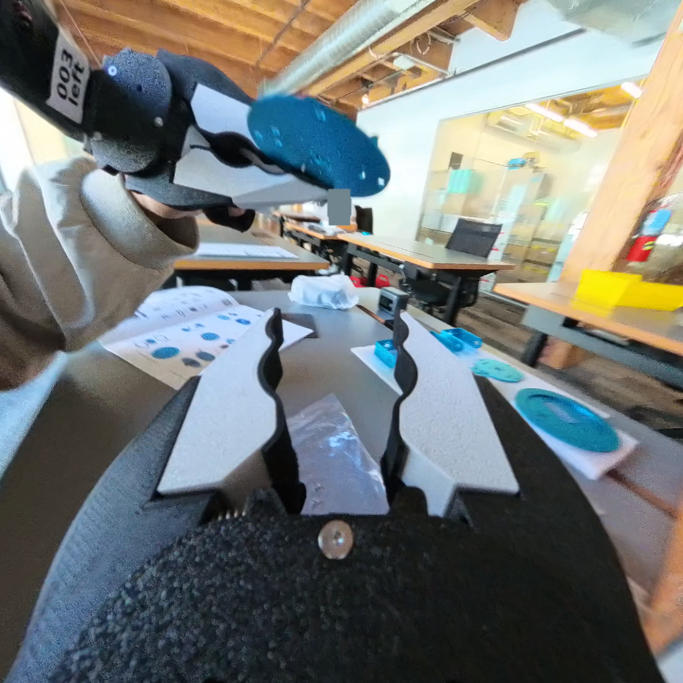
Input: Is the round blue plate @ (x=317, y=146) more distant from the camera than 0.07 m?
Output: Yes
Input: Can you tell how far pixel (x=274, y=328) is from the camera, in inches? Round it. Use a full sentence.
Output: In this image, the depth of pixel (x=274, y=328) is roughly 5 in.
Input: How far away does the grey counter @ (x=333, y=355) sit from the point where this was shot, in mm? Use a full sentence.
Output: The camera is separated from the grey counter @ (x=333, y=355) by 526 mm.
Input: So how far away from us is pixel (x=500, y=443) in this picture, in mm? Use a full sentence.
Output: Measured from the camera, pixel (x=500, y=443) is 70 mm away.
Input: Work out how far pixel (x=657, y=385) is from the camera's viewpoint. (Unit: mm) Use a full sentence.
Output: From the lens, pixel (x=657, y=385) is about 2192 mm away.
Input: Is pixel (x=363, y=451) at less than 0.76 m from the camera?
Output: Yes
